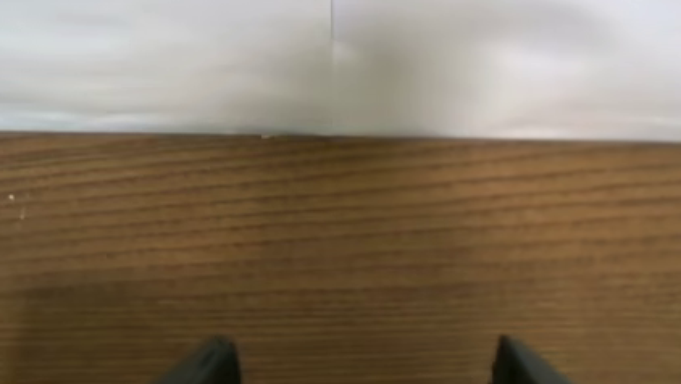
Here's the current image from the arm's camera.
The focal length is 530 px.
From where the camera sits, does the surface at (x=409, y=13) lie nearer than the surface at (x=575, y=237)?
yes

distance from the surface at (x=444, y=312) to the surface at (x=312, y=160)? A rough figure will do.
roughly 10cm

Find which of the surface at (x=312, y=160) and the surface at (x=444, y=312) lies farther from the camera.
the surface at (x=312, y=160)

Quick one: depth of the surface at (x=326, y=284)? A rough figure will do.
roughly 23cm

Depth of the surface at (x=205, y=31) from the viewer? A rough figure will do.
roughly 22cm

